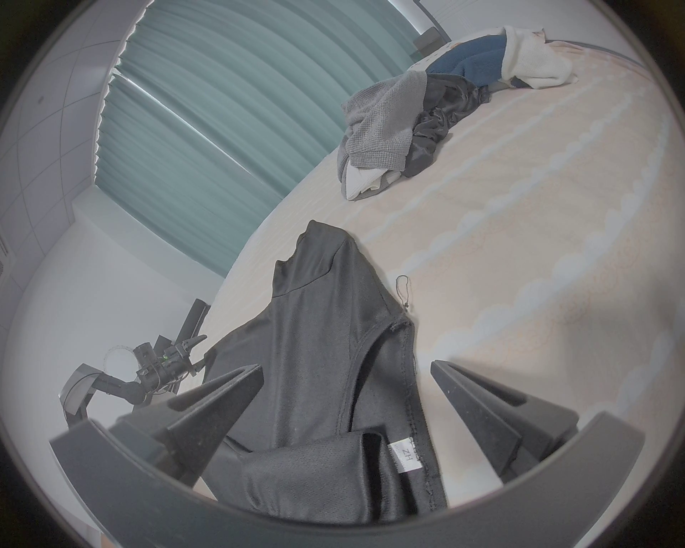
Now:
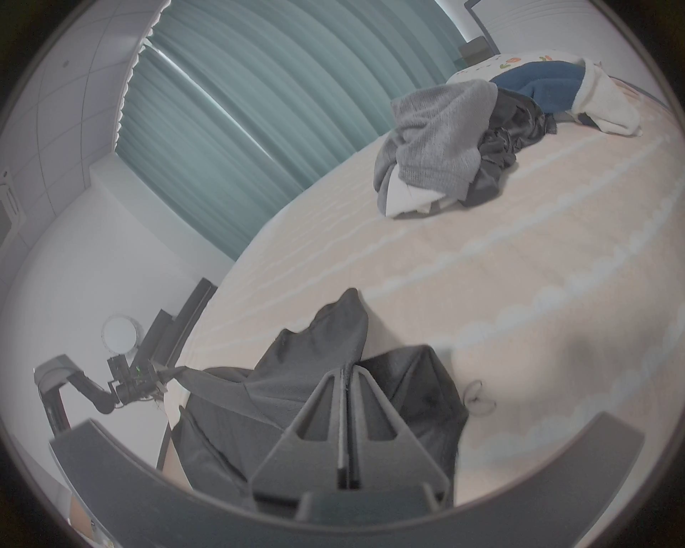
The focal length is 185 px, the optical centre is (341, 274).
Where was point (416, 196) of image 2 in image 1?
[366, 176]
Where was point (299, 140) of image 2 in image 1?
[273, 151]
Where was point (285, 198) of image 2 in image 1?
[266, 209]
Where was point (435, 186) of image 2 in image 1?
[376, 164]
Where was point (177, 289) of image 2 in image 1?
[173, 313]
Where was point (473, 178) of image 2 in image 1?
[407, 152]
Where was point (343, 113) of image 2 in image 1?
[311, 120]
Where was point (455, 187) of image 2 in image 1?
[392, 161]
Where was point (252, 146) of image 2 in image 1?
[229, 163]
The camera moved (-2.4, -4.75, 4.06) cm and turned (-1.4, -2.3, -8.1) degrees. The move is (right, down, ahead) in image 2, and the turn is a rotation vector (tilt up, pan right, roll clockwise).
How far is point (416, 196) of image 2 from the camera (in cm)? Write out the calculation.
Same point in image 1: (366, 176)
Lens distortion: too large to triangulate
Estimated depth ≈ 19.9 cm
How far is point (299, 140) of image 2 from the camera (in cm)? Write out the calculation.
Same point in image 1: (273, 151)
Lens distortion: too large to triangulate
Estimated depth ≈ 117.7 cm
